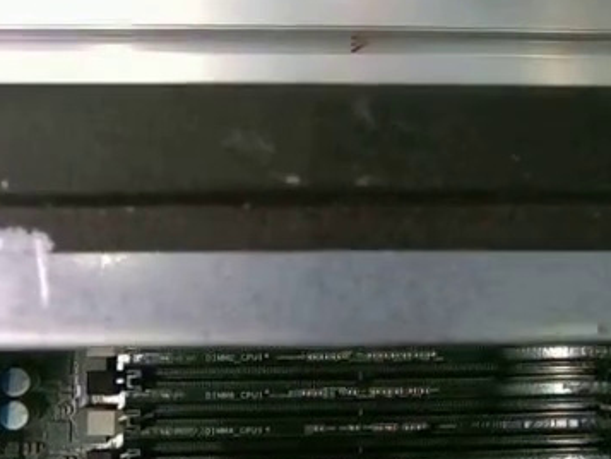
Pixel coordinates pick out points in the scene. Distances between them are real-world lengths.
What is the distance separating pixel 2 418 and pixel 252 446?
0.224 feet

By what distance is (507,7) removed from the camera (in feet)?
0.778

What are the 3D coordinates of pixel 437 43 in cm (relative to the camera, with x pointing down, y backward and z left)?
(-6.5, -23.7, -4.6)

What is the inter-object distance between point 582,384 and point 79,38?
0.196m

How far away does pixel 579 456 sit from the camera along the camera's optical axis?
19.1cm

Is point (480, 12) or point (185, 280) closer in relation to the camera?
point (185, 280)

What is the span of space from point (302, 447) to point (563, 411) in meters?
0.076

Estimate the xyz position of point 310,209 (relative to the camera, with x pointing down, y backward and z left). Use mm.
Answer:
(-1, -49, 0)

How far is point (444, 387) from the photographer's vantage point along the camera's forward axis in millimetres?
192

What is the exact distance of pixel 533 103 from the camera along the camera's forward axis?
0.162 ft

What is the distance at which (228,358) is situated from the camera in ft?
0.629

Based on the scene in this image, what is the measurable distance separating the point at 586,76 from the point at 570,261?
21.1 cm

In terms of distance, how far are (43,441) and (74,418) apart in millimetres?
10

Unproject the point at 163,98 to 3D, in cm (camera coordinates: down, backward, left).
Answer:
(-0.9, -4.8, 1.0)

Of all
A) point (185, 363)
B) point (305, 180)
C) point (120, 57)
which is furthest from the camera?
point (120, 57)

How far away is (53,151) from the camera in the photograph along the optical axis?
4.8cm

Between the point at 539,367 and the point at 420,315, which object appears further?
the point at 539,367

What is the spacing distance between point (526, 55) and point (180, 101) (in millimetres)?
213

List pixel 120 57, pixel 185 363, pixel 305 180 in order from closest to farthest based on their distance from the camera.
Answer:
pixel 305 180 < pixel 185 363 < pixel 120 57

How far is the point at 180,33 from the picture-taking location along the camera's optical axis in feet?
0.771

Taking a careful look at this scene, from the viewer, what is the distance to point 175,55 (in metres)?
0.235

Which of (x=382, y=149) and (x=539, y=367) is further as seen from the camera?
(x=539, y=367)

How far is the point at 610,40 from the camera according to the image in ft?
0.777
